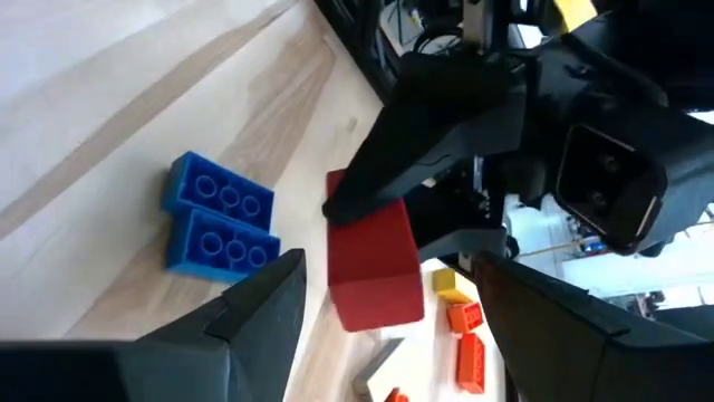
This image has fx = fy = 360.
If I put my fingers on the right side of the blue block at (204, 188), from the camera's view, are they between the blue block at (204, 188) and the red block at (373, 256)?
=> yes
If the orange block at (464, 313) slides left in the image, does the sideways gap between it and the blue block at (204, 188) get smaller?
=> yes
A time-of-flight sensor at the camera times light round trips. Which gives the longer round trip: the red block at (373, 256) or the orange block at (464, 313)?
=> the orange block
